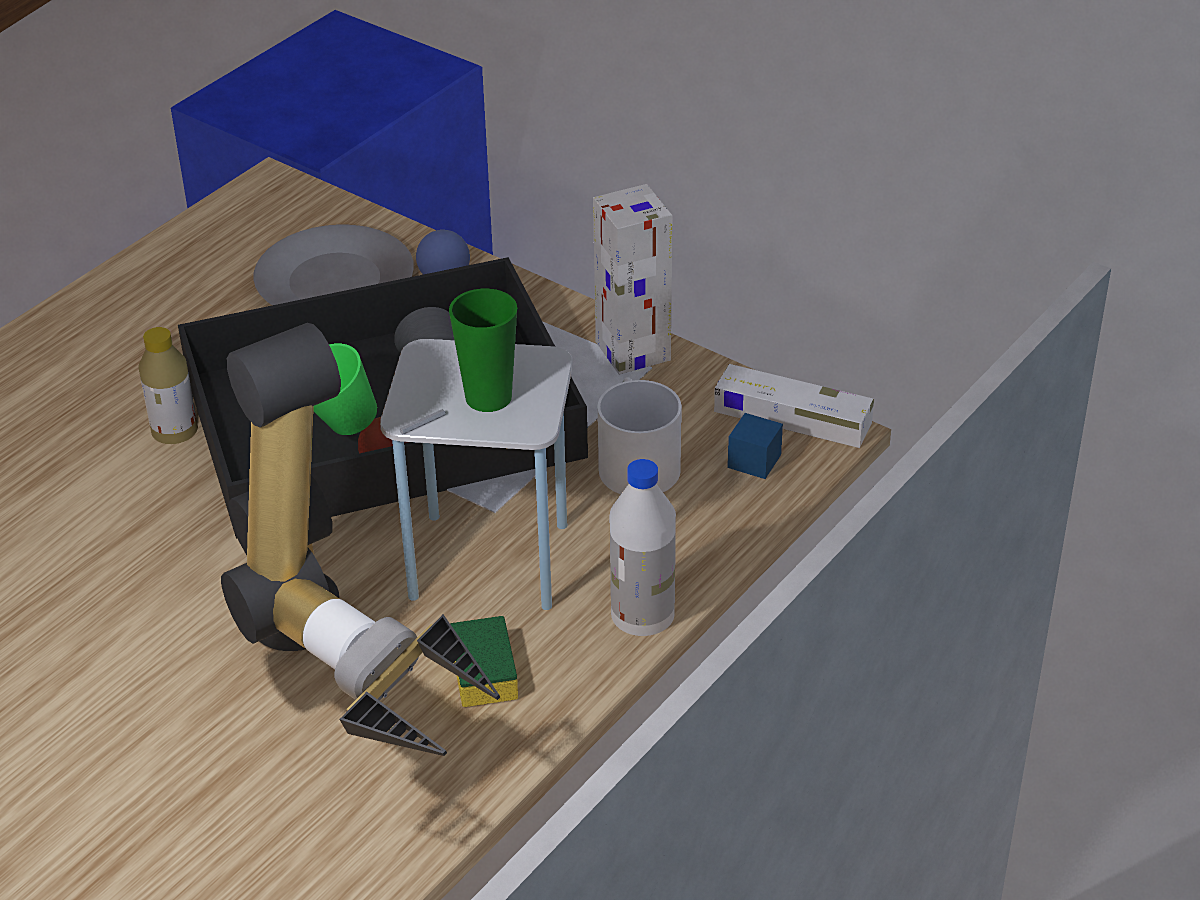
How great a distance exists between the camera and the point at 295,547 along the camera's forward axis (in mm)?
1960

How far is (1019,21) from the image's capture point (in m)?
4.756

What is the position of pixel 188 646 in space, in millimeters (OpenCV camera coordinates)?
(-420, 201, 2172)

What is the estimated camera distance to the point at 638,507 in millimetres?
2078

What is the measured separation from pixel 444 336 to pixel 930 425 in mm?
1461

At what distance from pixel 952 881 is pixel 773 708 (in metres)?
0.816

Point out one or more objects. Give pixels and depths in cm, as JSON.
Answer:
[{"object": "plate", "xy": [330, 262], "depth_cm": 267.4}]

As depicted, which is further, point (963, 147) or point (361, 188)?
point (963, 147)

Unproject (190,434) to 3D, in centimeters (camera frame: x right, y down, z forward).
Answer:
(-46.6, -1.8, 242.1)

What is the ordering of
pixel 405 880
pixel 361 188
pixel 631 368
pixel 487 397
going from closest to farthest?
1. pixel 405 880
2. pixel 487 397
3. pixel 631 368
4. pixel 361 188

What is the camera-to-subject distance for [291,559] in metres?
1.962

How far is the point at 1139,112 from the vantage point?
4459 mm

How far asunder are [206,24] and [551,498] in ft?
9.150

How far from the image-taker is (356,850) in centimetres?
196.9

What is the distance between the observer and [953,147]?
4.367 m

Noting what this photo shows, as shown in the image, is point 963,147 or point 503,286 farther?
point 963,147

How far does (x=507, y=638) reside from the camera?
212.6cm

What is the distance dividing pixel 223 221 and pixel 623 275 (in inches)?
24.74
